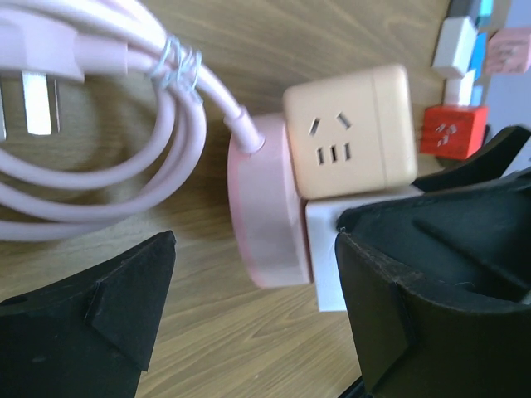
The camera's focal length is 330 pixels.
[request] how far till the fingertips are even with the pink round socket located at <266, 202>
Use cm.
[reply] Roughly 1.5 cm
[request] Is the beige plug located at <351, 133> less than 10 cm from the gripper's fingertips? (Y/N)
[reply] Y
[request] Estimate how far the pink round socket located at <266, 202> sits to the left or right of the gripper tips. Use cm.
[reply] Right 0.5 cm
